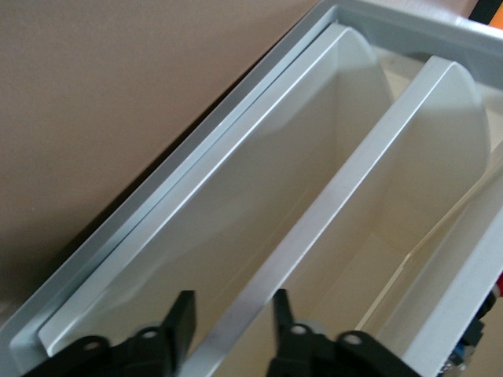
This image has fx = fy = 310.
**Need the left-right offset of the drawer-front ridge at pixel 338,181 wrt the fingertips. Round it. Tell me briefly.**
My estimate is 6 cm right.

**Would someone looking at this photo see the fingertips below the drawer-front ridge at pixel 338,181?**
Yes.

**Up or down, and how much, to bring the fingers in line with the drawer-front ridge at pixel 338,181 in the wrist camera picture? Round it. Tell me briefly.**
The drawer-front ridge at pixel 338,181 is 7 cm up.

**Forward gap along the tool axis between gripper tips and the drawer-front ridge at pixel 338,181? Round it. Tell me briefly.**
Roughly 1 cm.

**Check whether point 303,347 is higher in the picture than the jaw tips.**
No.

